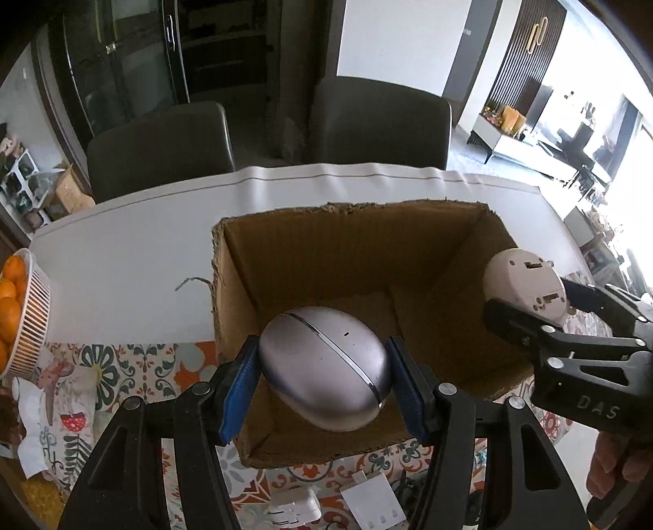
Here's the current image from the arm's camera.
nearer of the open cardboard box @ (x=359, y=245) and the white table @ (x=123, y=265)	the open cardboard box
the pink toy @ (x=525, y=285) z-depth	11.4 cm
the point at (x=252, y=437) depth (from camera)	11.8 cm
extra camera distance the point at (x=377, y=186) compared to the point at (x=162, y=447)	22.2 cm
